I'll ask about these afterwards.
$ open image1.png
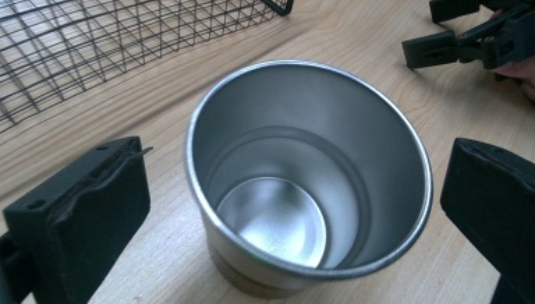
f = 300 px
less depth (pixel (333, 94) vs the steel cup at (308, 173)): pixel (333, 94)
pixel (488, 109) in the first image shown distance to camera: 24.8 cm
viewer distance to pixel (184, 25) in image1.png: 24.1 cm
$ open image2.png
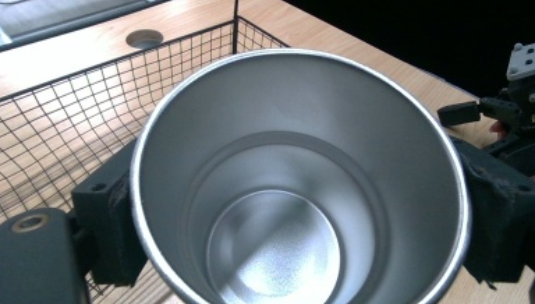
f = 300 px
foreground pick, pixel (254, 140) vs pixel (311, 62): pixel (311, 62)
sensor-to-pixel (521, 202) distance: 6.1 cm
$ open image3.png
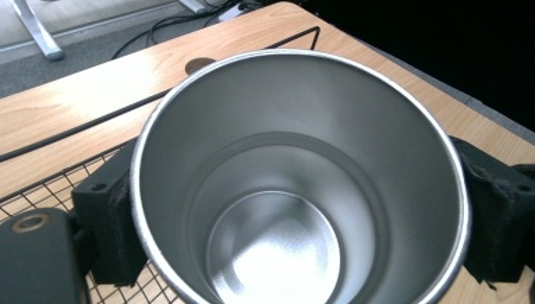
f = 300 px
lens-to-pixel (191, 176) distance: 9.1 cm
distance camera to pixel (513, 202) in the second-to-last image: 6.1 cm
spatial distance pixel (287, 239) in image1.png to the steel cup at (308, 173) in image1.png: 3.6 cm
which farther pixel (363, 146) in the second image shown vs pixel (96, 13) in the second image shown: pixel (96, 13) in the second image shown
